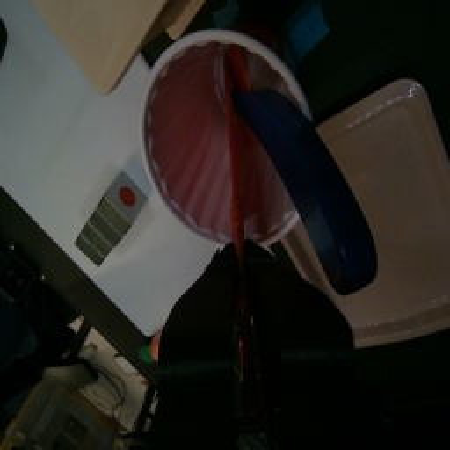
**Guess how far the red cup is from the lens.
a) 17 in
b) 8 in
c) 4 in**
b

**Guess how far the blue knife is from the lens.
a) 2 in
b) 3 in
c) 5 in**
c

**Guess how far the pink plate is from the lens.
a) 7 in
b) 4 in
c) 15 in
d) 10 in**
d

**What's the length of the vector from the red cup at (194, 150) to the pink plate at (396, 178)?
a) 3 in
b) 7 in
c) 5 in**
b

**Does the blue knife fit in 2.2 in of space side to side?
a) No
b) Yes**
b

